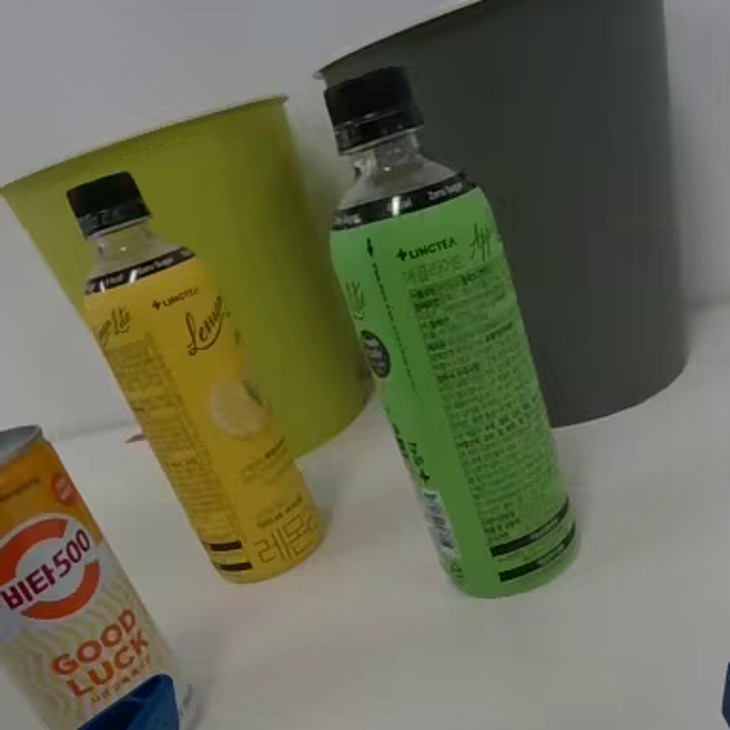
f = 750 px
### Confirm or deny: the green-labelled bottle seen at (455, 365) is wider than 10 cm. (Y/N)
N

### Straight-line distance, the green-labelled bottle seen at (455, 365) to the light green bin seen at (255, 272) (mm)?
262

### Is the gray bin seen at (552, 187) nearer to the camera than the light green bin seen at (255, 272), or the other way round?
gray bin

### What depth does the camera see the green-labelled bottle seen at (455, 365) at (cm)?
27.4

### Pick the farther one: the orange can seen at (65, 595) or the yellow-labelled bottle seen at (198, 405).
yellow-labelled bottle

